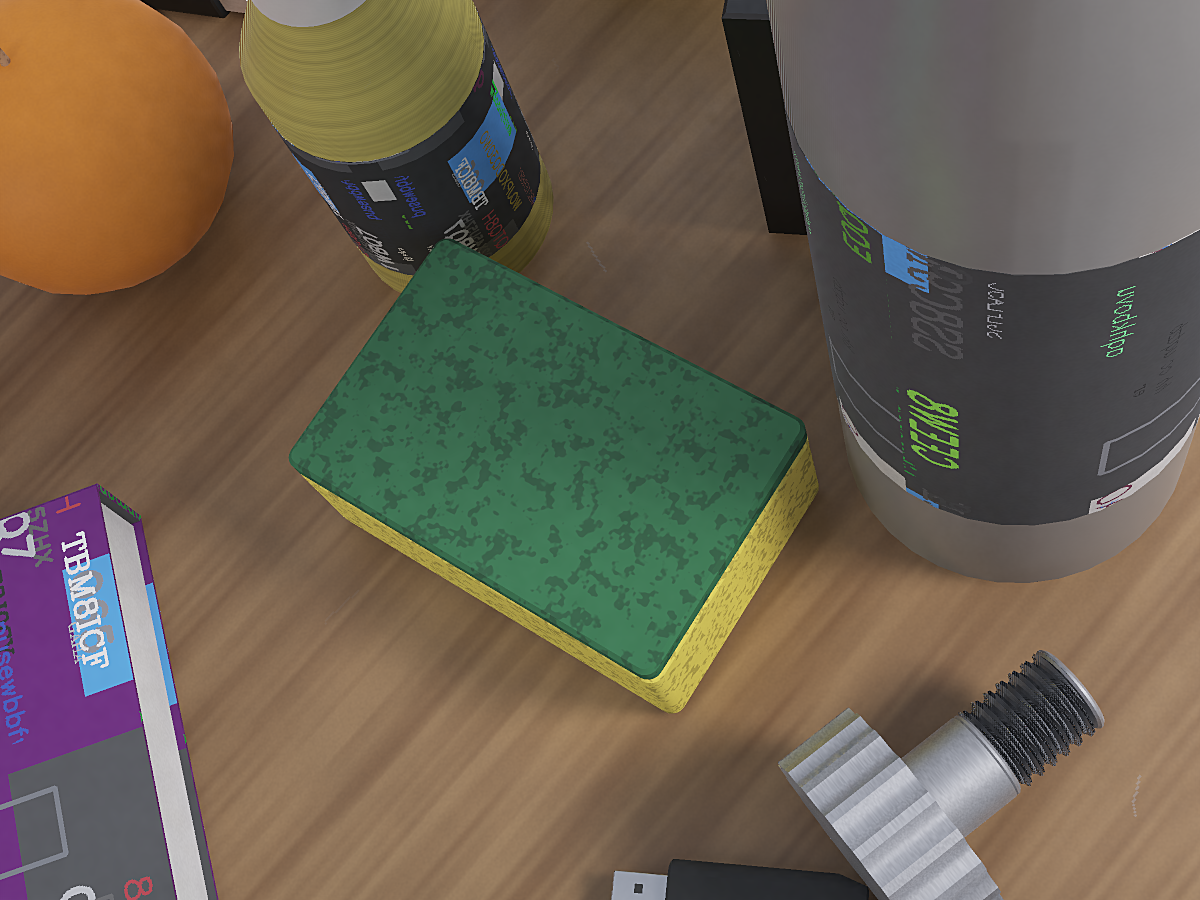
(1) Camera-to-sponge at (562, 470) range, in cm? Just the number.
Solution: 36.8
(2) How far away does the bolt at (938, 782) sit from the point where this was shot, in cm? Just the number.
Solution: 33.4
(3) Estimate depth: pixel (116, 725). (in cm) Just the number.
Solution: 38.2
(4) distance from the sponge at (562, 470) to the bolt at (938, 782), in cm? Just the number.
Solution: 10.0
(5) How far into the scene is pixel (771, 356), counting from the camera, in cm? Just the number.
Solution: 41.0
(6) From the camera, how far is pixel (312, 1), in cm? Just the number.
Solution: 33.5
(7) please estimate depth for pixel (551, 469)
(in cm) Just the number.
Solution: 36.9
